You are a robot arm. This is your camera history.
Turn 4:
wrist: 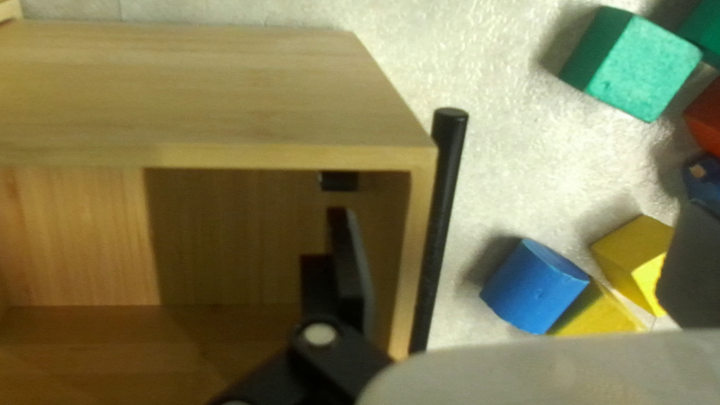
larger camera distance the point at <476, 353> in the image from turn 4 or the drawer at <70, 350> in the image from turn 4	drawer at <70, 350> in the image from turn 4
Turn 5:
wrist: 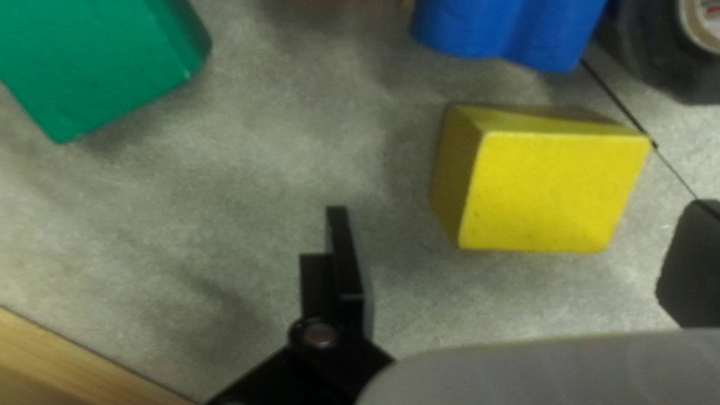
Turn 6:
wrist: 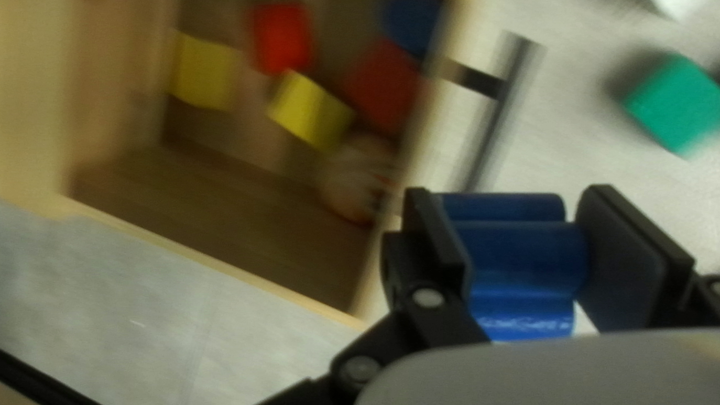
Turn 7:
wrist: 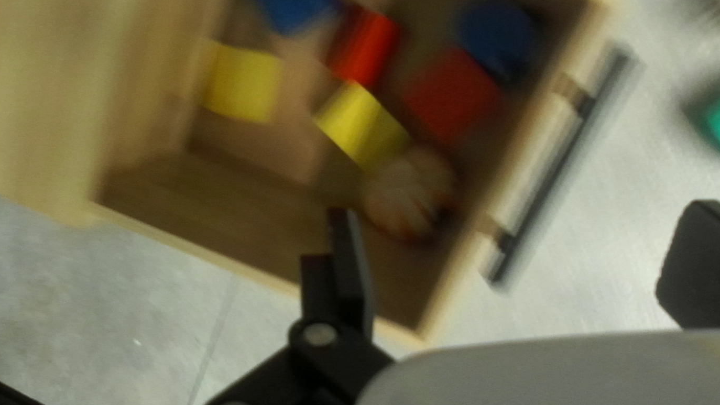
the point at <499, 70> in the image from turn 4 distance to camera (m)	0.28
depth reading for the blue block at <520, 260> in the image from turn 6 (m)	0.15
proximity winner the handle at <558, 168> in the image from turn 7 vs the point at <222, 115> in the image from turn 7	handle at <558, 168> in the image from turn 7
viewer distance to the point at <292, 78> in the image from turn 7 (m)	0.35
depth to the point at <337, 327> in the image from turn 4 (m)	0.11
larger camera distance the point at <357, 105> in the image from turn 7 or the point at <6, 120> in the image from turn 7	point at <357, 105> in the image from turn 7
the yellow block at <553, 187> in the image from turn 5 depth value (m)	0.14
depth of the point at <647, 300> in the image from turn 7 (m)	0.37
